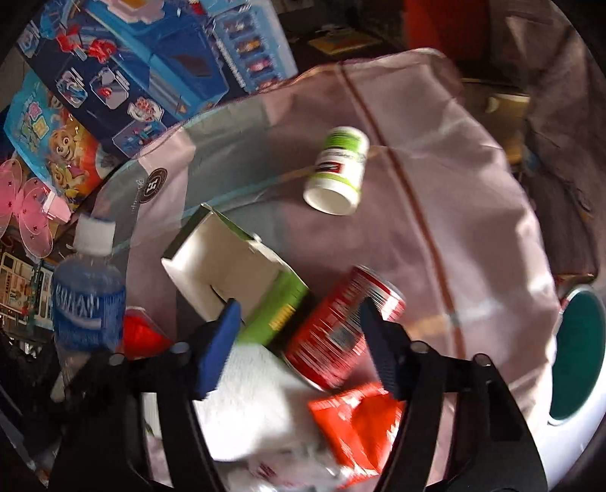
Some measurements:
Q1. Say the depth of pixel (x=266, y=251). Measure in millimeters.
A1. 147 millimeters

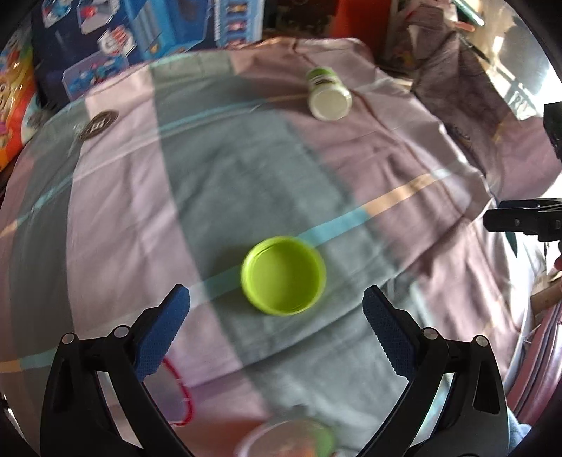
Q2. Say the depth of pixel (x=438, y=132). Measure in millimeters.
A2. 250 millimeters

